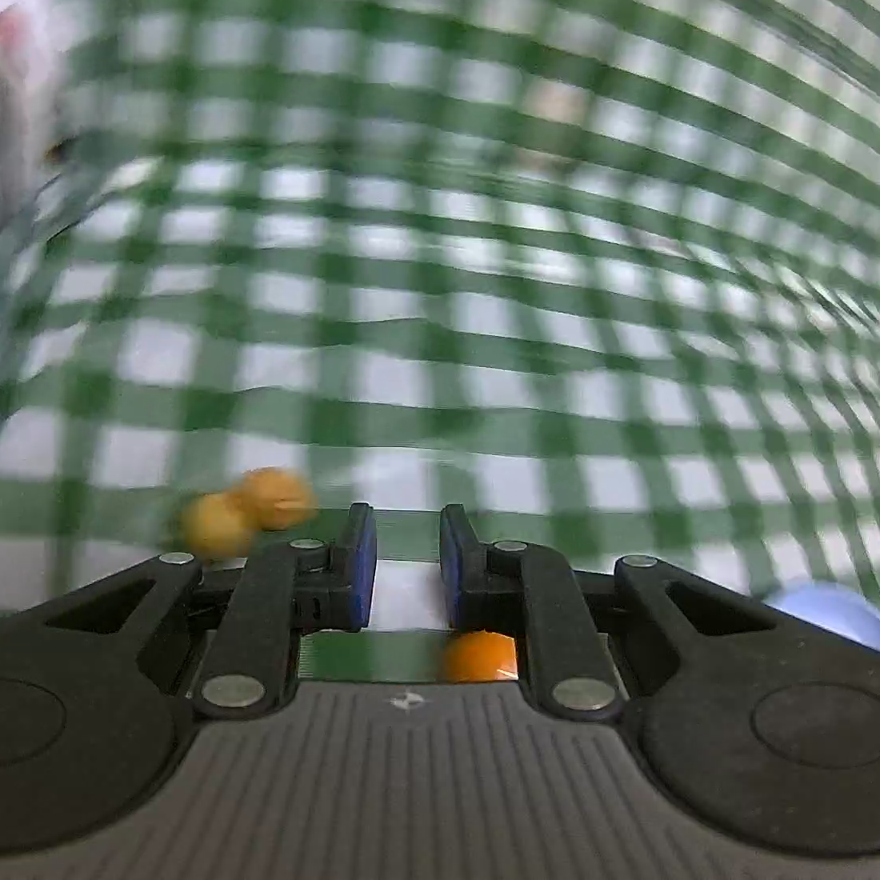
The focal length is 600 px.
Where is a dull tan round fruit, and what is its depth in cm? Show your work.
Position in the image: (278, 498)
Edges: (246, 511), (306, 481)
Size in the image = sqrt((306 - 246)^2 + (511 - 481)^2) = 67 px
Real size ≈ 2.7 cm
Depth = focal length * real size / size in the image = 600 * 2.7 / 67 = 24.2 cm
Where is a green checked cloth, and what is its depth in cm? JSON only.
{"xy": [612, 199], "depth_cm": 47.6}
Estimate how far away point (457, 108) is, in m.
0.406
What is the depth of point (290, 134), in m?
0.396
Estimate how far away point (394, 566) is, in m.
0.247
